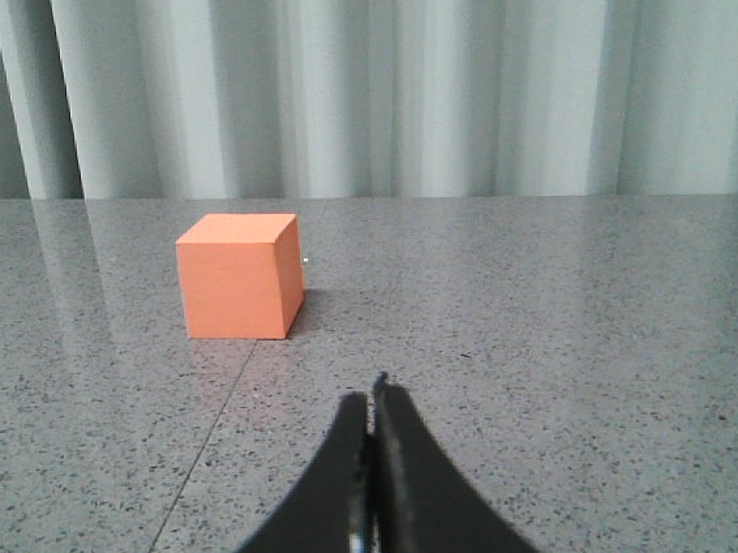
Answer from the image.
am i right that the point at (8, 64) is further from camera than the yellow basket I don't see any yellow basket in this image.
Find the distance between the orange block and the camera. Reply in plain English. It's roughly 376 mm from the lens.
